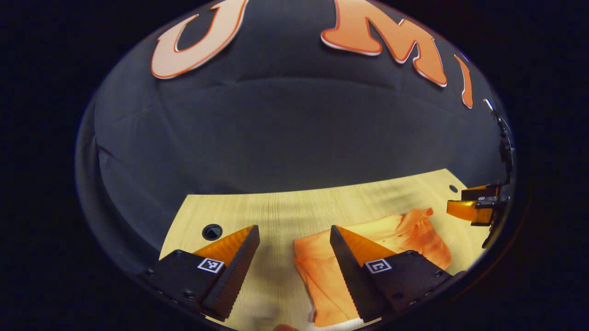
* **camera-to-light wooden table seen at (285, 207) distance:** 0.36 m
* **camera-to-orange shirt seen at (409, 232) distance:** 0.23 m
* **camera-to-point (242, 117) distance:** 0.25 m
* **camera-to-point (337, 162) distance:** 0.34 m
